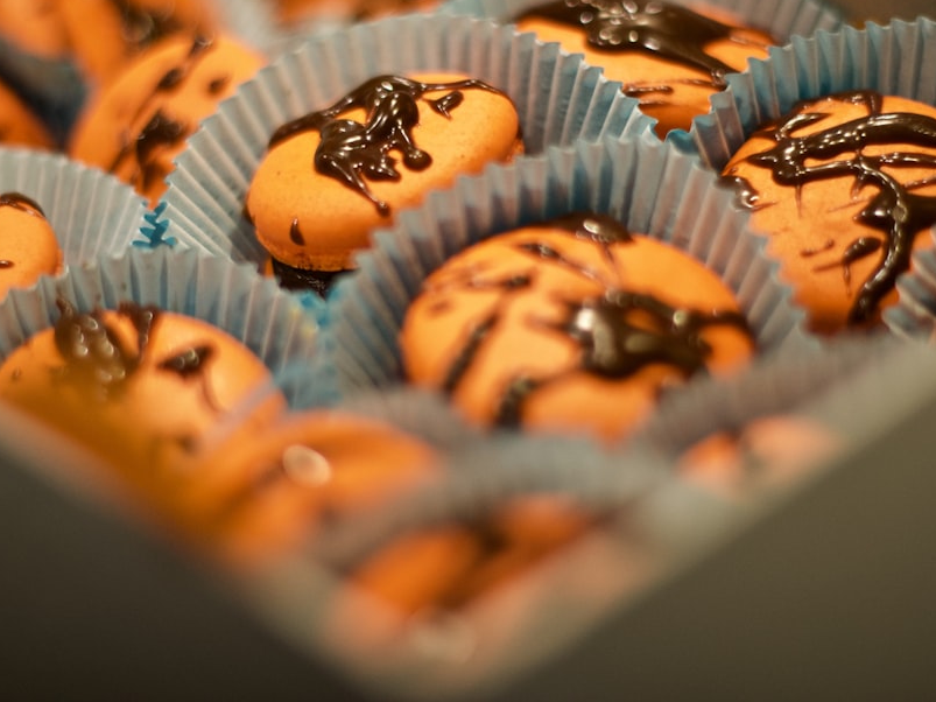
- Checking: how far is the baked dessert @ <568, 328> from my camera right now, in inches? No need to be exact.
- 8 in
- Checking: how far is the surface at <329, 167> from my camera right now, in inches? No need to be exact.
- 9 in
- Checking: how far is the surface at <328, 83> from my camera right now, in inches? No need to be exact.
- 11 in
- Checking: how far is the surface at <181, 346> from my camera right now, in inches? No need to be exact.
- 8 in
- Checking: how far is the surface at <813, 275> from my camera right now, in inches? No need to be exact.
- 9 in
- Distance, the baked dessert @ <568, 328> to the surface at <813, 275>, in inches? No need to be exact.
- 2 in
